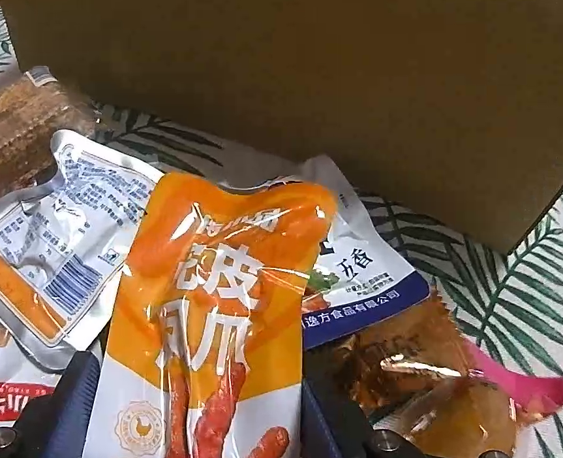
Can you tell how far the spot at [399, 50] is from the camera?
The depth is 13.4 centimetres.
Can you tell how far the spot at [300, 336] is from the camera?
The depth is 11.3 centimetres.
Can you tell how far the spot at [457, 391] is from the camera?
The depth is 10.8 centimetres.
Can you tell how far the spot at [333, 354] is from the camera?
The depth is 12.1 centimetres.
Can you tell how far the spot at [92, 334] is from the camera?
The depth is 11.0 centimetres.
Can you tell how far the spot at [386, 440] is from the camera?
The depth is 7.6 centimetres.
